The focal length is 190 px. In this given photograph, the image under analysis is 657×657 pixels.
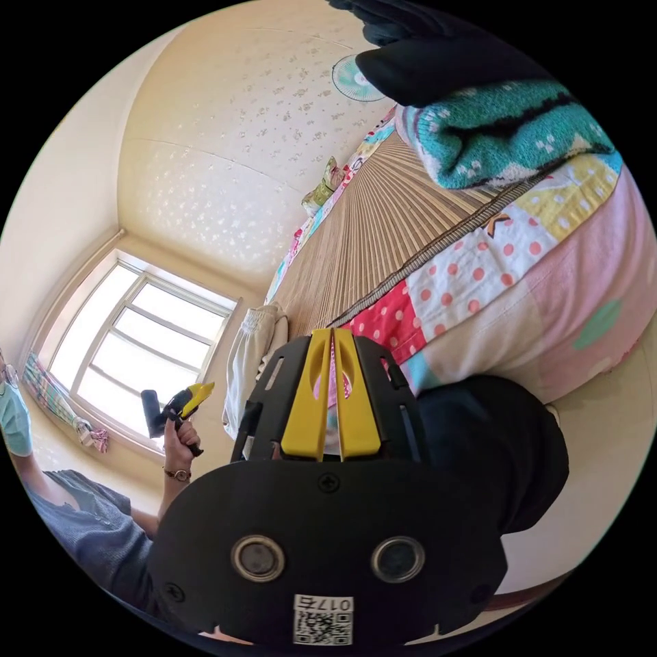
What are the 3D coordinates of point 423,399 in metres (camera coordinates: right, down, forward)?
(0.086, 0.059, 0.158)

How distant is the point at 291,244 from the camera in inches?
67.17

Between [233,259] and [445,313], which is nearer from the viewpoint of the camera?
[445,313]

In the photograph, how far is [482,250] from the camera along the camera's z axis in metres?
0.107

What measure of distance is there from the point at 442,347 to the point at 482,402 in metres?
0.057

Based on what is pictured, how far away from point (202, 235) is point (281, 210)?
90.9 centimetres

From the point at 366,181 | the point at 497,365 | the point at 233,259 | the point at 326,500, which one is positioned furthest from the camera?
the point at 233,259

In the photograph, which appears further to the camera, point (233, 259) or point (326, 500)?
point (233, 259)

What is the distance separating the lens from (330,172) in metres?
0.991

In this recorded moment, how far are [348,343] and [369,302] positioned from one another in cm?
11.2

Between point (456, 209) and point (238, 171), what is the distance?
177.4 cm

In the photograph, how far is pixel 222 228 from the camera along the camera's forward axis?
5.084ft

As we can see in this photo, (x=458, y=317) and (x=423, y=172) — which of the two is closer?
(x=458, y=317)

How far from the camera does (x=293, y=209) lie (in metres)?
1.420

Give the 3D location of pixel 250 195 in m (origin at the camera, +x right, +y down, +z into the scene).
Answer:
(-0.669, -1.187, 1.307)

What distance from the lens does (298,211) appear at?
1437 millimetres

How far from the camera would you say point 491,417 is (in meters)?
0.104

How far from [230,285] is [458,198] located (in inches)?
91.69

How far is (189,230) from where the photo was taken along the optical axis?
4.930 ft

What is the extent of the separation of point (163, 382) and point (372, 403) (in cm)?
209.6

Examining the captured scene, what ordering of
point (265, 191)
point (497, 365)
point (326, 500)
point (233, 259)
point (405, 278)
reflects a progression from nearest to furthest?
point (326, 500)
point (497, 365)
point (405, 278)
point (265, 191)
point (233, 259)

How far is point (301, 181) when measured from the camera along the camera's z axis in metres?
1.219

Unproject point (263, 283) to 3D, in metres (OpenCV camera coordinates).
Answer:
(-0.764, -0.595, 2.124)
